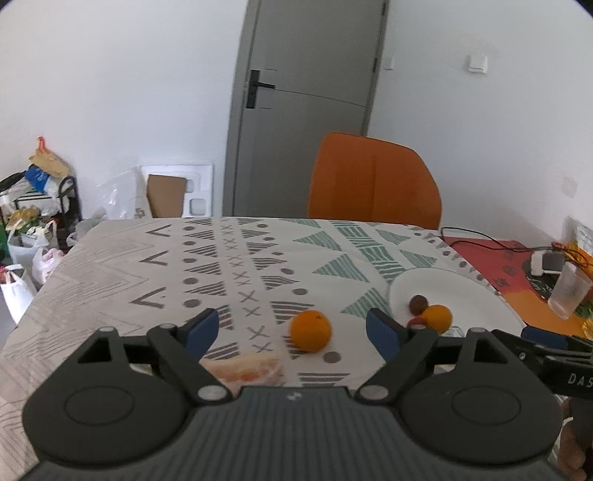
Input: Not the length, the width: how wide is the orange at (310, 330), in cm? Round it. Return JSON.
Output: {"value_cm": 4}
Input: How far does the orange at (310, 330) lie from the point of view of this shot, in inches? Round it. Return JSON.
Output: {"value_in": 10}
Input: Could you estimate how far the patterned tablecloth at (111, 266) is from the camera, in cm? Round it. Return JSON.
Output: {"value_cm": 32}
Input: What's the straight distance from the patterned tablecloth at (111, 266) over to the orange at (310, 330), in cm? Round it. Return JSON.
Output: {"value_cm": 28}
